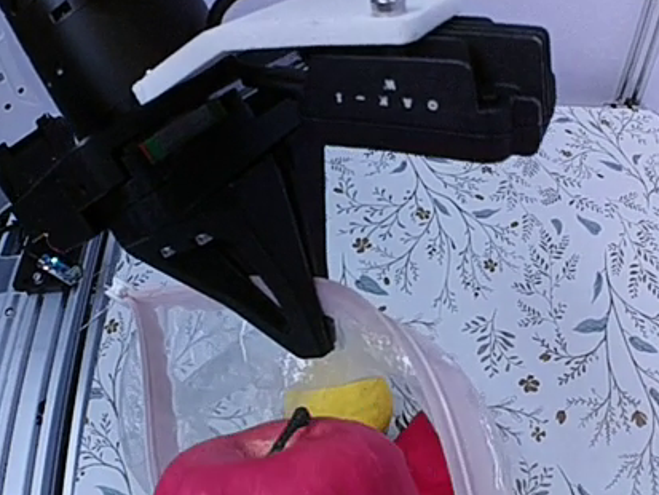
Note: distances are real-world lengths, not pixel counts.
### How far apart, point to point, are the spot at pixel (220, 69) and the spot at pixel (532, 251)?
45.1 centimetres.

### Compare the depth of the spot at pixel (220, 69) and the spot at pixel (532, 251); which is closer to the camera?
The spot at pixel (220, 69).

### Find the real distance, not the image one, between the spot at pixel (75, 446) and the spot at pixel (315, 249).
35.1 centimetres.

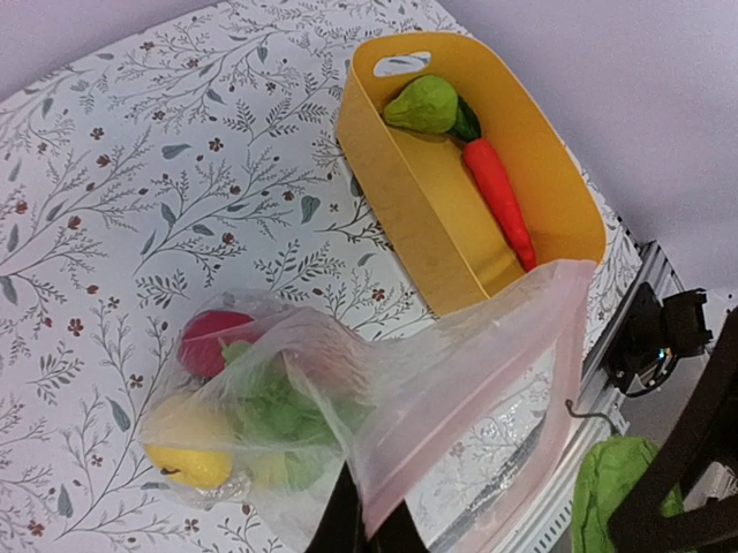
### How far apart, point to point, are the spot at pixel (344, 277) and the spot at pixel (296, 57)?
30.1 centimetres.

### Compare the depth of the spot at pixel (296, 57) and the spot at pixel (344, 277); which is closer to the camera?
The spot at pixel (344, 277).

### Find the real distance, not the image one, between the spot at pixel (618, 90) and the spot at pixel (376, 281).
51.8 centimetres.

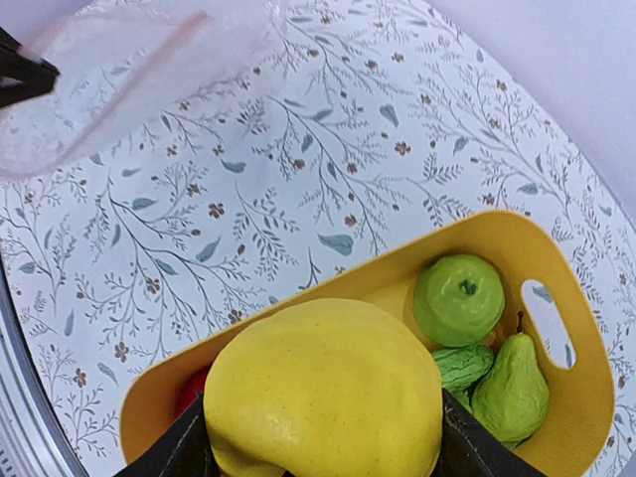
### How far apart, point to point, are the spot at pixel (320, 160) and the spot at pixel (150, 156)?
18.8 centimetres.

### Compare the depth of the spot at pixel (313, 449) and the spot at pixel (150, 156); which is closer to the camera?
The spot at pixel (313, 449).

### Find the real distance, not the image one, between the spot at pixel (193, 445) and the spot at pixel (313, 449).
3.3 centimetres.

